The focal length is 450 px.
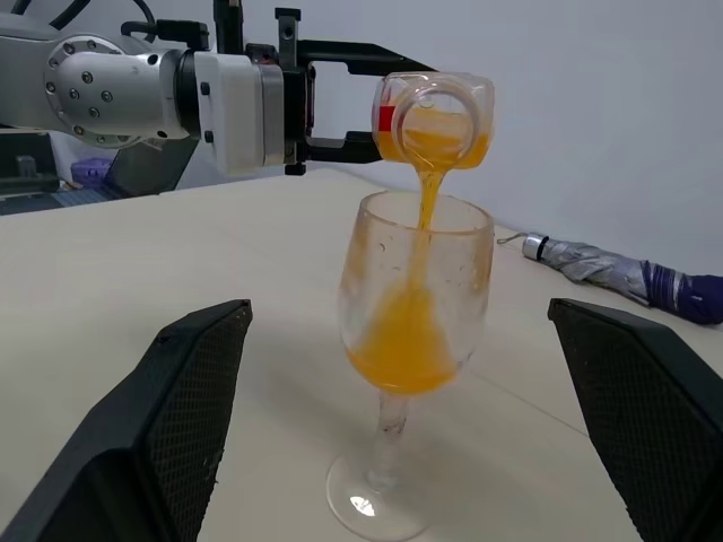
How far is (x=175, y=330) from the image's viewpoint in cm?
7.7

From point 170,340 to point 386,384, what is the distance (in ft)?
0.509

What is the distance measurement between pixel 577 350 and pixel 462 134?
0.138m

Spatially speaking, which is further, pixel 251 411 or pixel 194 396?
pixel 251 411

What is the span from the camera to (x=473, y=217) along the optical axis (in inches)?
8.39

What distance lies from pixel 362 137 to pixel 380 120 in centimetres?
4.6

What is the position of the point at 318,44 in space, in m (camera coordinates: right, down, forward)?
(-0.021, -0.124, 0.243)

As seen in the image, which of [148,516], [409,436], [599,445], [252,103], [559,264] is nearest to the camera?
[148,516]

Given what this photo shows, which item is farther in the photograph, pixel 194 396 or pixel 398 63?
pixel 398 63

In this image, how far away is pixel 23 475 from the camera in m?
0.248

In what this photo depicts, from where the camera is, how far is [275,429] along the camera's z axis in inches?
11.70

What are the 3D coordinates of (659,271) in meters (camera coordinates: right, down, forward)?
(0.357, 0.001, 0.522)

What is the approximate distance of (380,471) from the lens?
274 millimetres

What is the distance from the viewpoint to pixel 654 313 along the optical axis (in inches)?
20.16

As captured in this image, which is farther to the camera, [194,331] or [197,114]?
[197,114]

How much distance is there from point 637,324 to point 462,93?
0.151 metres

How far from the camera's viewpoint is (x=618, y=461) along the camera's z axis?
0.076 metres

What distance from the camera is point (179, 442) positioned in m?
0.065

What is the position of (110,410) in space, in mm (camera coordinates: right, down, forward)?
(-34, 19, 61)

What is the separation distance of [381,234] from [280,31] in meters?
0.126

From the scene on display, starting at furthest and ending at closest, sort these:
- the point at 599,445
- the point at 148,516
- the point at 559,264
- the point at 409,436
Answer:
the point at 559,264 > the point at 409,436 > the point at 599,445 > the point at 148,516

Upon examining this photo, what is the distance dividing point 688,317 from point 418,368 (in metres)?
0.454

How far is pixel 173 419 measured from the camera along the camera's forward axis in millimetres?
64
